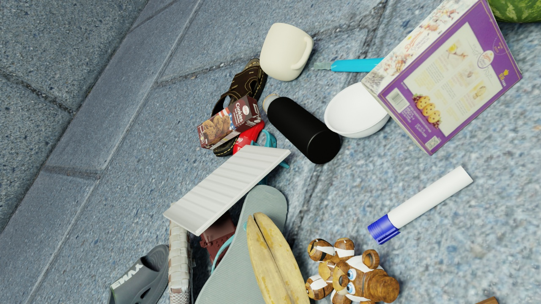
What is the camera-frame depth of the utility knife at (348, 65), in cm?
70.6
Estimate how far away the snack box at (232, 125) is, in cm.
79.6
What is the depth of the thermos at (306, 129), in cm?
70.5
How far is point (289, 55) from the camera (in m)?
0.756
